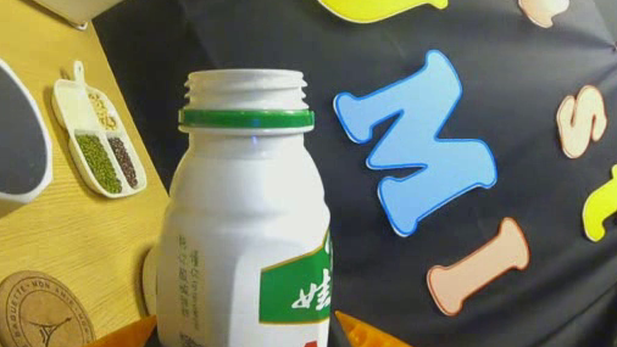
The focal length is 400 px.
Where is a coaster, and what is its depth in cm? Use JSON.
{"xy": [40, 314], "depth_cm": 21.7}
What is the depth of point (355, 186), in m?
0.73
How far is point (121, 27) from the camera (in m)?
0.72
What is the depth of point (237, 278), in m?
0.09
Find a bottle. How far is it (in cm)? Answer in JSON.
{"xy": [240, 253], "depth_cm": 9.2}
